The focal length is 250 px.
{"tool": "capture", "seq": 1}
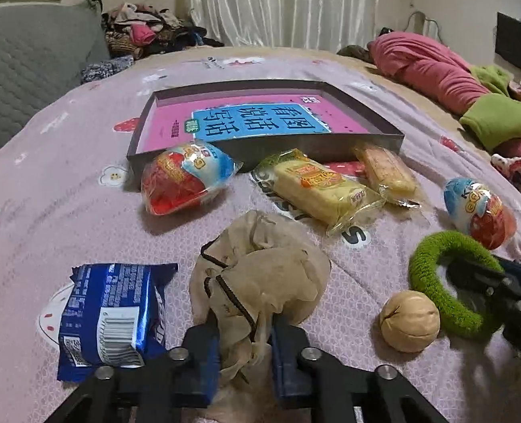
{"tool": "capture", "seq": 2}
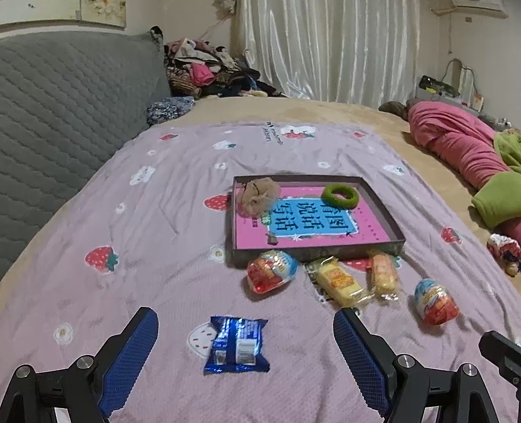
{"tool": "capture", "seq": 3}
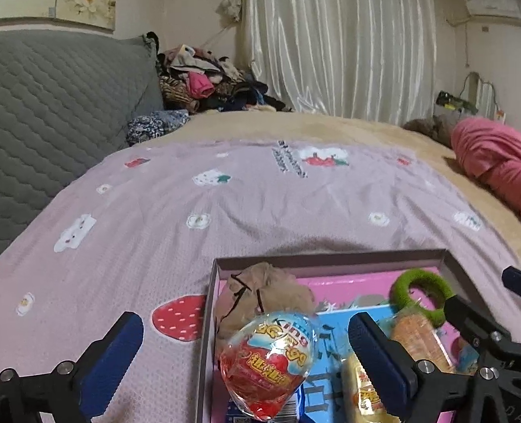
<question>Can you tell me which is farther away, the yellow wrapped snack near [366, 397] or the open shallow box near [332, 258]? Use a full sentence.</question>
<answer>In this photo, of the yellow wrapped snack near [366, 397] and the open shallow box near [332, 258], the more distant one is the open shallow box.</answer>
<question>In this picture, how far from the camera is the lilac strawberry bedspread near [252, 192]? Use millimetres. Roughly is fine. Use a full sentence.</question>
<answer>From the lens, the lilac strawberry bedspread near [252, 192] is about 422 millimeters away.</answer>
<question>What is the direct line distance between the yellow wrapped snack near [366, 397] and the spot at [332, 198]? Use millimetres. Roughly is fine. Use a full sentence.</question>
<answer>distance from the yellow wrapped snack near [366, 397] to the spot at [332, 198] is roughly 326 millimeters</answer>
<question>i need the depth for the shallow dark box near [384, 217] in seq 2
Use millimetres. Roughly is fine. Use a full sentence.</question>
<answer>The shallow dark box near [384, 217] in seq 2 lies at roughly 470 millimeters from the camera.</answer>
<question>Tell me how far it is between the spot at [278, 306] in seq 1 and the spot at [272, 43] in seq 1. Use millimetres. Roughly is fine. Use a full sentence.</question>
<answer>The spot at [272, 43] in seq 1 lies at a distance from the spot at [278, 306] in seq 1 of about 2750 millimeters.</answer>
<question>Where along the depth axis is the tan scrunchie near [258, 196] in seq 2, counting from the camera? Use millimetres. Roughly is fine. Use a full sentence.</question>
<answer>The z-distance from the camera to the tan scrunchie near [258, 196] in seq 2 is 480 millimeters.</answer>
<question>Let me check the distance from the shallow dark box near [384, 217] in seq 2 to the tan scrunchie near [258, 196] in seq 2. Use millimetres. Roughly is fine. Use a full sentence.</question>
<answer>A straight line from the shallow dark box near [384, 217] in seq 2 to the tan scrunchie near [258, 196] in seq 2 would be 263 millimeters long.</answer>
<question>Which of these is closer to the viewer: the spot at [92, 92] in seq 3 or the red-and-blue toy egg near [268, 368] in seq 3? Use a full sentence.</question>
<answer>Depth-wise, of the spot at [92, 92] in seq 3 and the red-and-blue toy egg near [268, 368] in seq 3, the nearer is the red-and-blue toy egg near [268, 368] in seq 3.</answer>
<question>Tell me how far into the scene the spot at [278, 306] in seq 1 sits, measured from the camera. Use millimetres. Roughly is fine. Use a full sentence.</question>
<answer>Measured from the camera, the spot at [278, 306] in seq 1 is 88 millimeters away.</answer>
